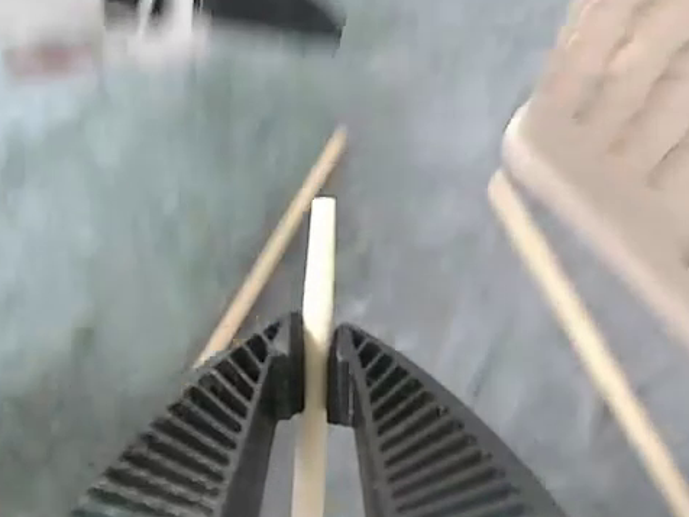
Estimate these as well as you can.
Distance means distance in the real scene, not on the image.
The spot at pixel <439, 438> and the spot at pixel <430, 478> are 1.0 cm apart.
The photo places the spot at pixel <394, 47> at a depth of 29.3 cm.
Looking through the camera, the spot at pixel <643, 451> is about 22.7 cm away.
